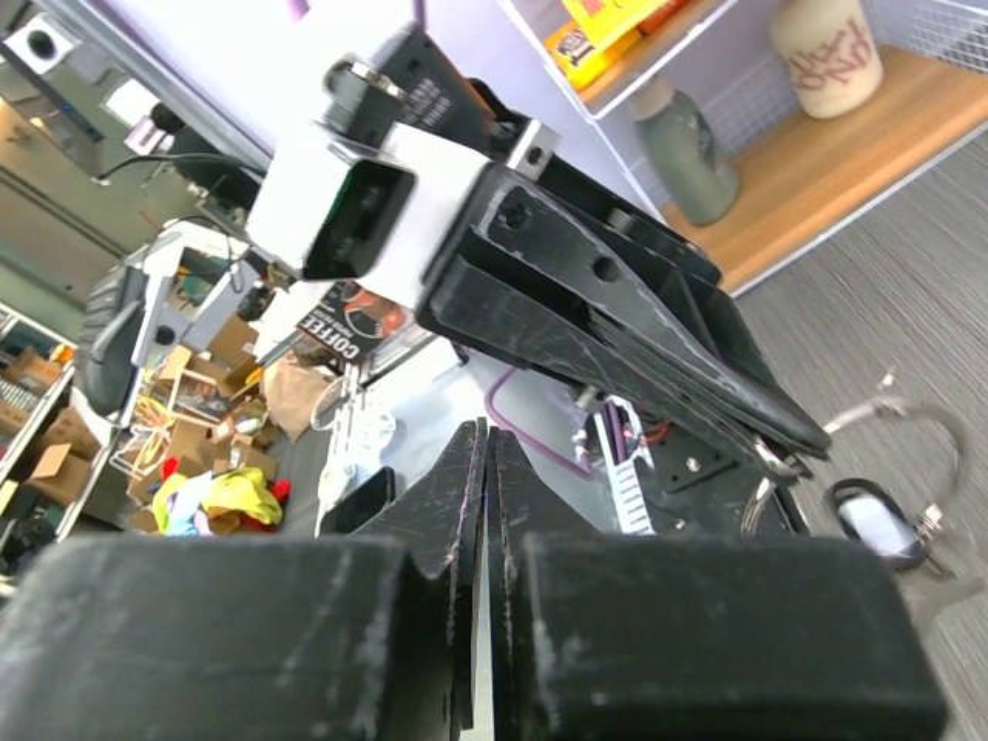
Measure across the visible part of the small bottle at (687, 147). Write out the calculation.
Physical size ≈ 6.5 cm
Endpoints: (654, 167), (712, 132)
Size in pixels = √((712 − 654)² + (167 − 132)²) = 68 px
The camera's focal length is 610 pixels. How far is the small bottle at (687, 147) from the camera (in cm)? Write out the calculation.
Distance = focal length × physical size / size in pixels = 610 × 6.5 / 68 = 58.3 cm
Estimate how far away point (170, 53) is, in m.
0.629
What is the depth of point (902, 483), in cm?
40.5
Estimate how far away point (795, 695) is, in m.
0.030
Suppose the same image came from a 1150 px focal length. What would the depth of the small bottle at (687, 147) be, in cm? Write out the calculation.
Distance = focal length × physical size / size in pixels = 1150 × 6.5 / 68 = 109.9 cm
